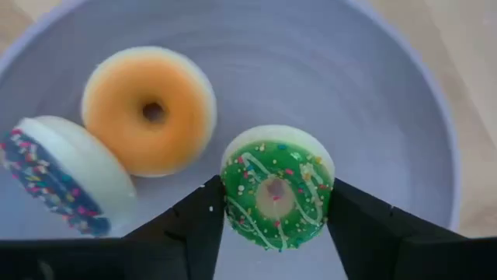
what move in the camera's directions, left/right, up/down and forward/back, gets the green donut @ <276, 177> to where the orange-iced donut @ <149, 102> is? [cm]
Left 4.5 centimeters, then up 2.7 centimeters, then forward 0.4 centimeters.
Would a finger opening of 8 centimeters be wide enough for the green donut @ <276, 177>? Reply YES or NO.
YES.
